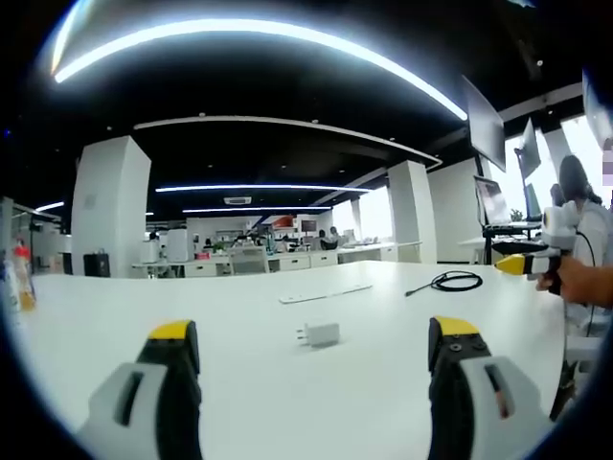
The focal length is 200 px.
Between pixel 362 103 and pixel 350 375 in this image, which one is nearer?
pixel 350 375

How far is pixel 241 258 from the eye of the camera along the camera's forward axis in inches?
82.84

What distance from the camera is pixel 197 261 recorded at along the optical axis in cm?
215.5

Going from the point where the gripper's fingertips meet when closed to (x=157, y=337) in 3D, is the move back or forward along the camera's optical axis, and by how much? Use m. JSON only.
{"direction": "back", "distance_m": 0.058}

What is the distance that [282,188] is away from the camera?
534.0 cm

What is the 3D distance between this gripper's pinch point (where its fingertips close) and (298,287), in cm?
60.3

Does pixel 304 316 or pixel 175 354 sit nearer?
pixel 175 354

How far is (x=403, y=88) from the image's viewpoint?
2.049 meters

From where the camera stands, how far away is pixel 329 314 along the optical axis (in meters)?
0.406

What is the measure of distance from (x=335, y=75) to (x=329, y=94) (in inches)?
14.08

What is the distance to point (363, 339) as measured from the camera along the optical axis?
0.895ft

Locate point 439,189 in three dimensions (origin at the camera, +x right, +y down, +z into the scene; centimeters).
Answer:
(356.9, -110.0, 468.6)

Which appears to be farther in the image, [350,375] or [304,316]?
[304,316]

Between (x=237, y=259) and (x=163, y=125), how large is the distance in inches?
92.11

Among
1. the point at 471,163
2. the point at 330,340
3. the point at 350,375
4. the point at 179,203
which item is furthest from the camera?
the point at 179,203

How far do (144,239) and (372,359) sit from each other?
370.3 cm

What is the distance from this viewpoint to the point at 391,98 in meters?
2.282

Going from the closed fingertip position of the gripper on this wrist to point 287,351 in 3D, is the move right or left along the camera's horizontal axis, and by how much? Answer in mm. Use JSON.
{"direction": "left", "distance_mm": 30}

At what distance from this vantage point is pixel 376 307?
1.364 ft

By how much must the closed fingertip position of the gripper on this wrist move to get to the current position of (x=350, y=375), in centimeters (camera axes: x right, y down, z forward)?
(4.9, 12.0, 6.3)

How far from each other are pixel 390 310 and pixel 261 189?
521.5 centimetres

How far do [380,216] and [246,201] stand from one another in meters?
3.880

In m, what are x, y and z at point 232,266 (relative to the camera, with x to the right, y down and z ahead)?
(-0.867, 0.421, 2.106)

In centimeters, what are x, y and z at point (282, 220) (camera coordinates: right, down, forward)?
(-80.5, -23.4, 575.6)

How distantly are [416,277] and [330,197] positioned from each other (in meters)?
5.390

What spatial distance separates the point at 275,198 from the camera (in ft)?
18.403

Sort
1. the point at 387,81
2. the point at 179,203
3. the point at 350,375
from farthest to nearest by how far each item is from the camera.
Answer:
the point at 179,203 > the point at 387,81 > the point at 350,375
